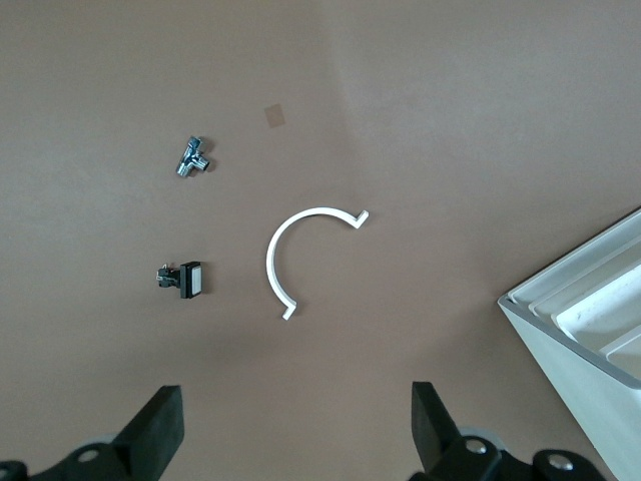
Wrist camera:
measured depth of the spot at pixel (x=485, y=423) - 613 mm
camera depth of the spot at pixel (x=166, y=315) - 594 mm
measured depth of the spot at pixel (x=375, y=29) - 534 mm
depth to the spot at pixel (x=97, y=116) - 553 mm
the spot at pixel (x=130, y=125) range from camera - 554 mm
